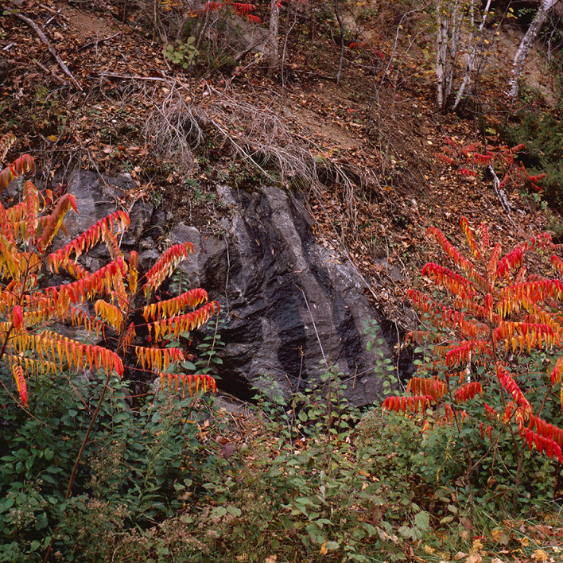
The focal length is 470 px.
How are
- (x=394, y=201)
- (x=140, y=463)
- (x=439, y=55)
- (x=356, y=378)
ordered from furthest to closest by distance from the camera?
(x=439, y=55) → (x=394, y=201) → (x=356, y=378) → (x=140, y=463)

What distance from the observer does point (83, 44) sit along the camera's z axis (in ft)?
26.0

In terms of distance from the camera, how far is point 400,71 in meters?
11.8

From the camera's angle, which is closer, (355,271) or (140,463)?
(140,463)

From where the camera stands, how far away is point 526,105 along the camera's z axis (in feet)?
38.7

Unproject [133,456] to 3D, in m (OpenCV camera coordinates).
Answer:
(-1.17, 1.39, 3.67)

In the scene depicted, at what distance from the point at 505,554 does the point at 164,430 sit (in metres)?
2.70

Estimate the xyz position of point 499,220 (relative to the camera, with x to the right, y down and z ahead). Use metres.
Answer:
(4.30, -1.20, 9.34)

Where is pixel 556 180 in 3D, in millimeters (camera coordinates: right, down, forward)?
(5817, -2132, 10069)

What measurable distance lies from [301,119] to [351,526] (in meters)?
7.12

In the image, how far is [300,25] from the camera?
11196mm

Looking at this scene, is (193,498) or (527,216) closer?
(193,498)

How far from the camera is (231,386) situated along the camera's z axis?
5965 mm

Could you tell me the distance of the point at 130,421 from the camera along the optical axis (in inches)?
155

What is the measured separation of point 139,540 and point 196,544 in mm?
375

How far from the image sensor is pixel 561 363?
363 cm

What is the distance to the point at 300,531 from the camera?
137 inches

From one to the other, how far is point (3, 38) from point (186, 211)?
4.34 m

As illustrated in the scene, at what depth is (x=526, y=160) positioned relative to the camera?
10.9 metres

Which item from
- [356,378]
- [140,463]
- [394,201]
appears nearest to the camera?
[140,463]

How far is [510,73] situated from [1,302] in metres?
12.8

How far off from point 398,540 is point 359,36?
11.8m

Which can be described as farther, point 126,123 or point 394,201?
point 394,201
